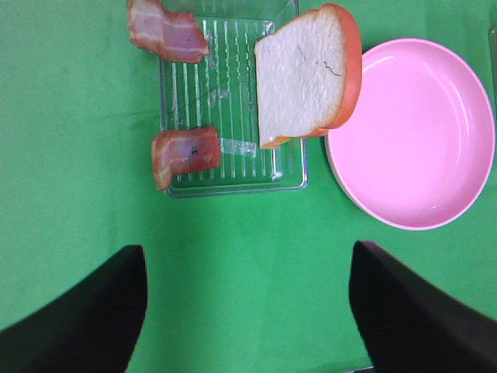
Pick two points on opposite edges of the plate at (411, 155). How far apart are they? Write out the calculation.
Physical size ≈ 20.3 cm
Edges: (378, 218), (454, 54)
Apparent size = sqrt((454 - 378)^2 + (218 - 54)^2) = 181 px
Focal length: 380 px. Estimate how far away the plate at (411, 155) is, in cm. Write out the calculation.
Distance = focal length * physical size / apparent size = 380 * 20.3 / 181 = 42.6 cm
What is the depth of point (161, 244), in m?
0.372
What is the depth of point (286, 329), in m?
0.404
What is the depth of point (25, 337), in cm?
7.0
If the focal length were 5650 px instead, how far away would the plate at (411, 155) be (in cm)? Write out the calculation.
Distance = focal length * physical size / apparent size = 5650 * 20.3 / 181 = 633.7 cm
